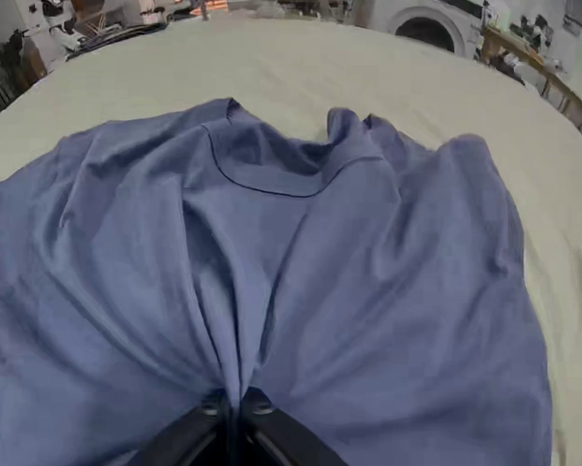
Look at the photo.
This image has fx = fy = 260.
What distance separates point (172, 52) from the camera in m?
0.373 m

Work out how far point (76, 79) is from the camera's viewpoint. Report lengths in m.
0.338 m

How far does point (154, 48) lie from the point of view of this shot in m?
0.403 m

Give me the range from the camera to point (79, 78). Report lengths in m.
0.340 m

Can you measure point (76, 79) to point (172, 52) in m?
0.194 m

